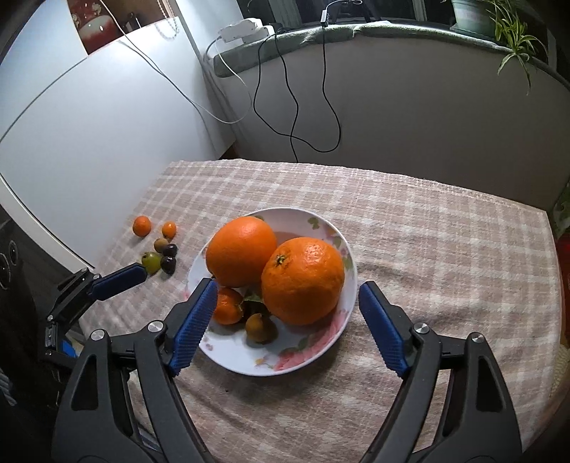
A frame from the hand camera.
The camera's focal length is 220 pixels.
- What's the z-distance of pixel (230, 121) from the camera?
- 69.3 cm
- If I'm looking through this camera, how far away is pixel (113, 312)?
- 26.4 cm
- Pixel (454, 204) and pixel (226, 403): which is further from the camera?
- pixel (454, 204)
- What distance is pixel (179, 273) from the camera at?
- 28.0 cm
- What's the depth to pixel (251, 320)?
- 18.5 cm
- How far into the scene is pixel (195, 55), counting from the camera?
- 48.5 cm
